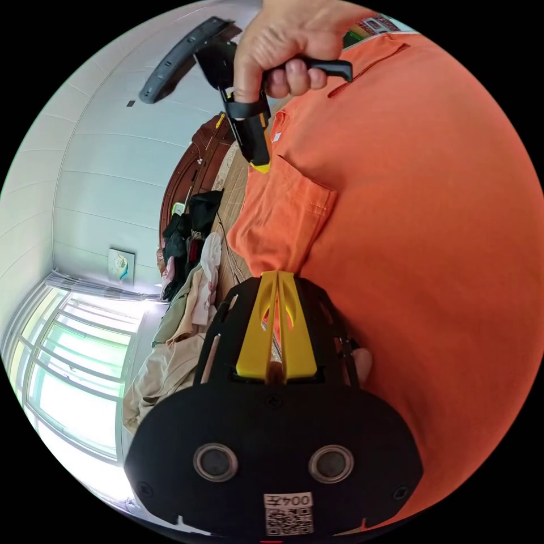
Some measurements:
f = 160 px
[request] So how far away from us is the point at x=184, y=237 in this picture?
[reply] 1.61 meters.
[request] So how far away from us is the point at x=203, y=160 in this picture?
[reply] 1.65 meters.
[request] So how far away from us is the point at x=158, y=220 in this picture?
[reply] 2.04 meters.
